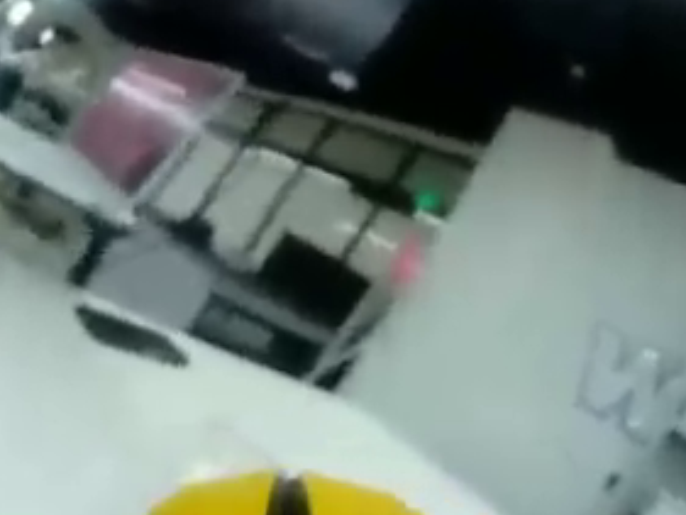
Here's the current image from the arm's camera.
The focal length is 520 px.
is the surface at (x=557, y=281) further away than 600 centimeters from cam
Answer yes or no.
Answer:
No
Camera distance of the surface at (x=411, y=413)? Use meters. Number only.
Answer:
3.139
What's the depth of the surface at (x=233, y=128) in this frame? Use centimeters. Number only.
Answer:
541.3
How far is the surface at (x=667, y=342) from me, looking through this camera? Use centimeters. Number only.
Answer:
271.3
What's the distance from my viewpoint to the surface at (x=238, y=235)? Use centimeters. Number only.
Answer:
491.2
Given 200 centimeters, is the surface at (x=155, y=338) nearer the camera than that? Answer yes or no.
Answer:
Yes
